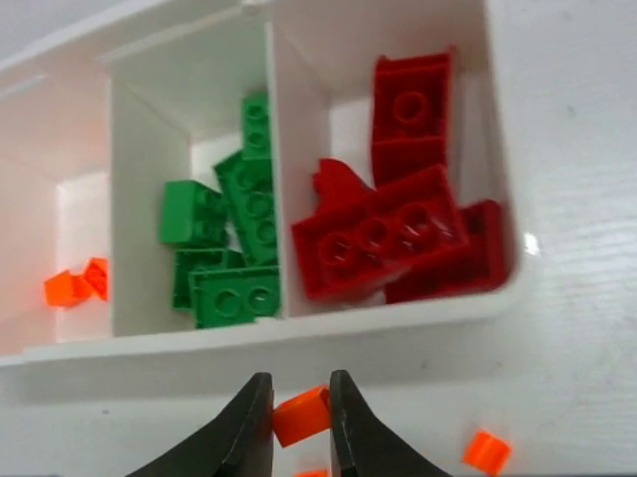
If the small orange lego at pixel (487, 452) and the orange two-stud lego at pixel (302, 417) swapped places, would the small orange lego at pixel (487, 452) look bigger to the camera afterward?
Yes
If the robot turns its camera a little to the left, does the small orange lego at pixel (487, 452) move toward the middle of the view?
No
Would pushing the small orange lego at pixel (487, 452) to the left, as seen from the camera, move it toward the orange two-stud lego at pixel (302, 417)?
Yes
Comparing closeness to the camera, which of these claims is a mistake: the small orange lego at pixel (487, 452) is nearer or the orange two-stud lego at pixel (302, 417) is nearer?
The small orange lego is nearer
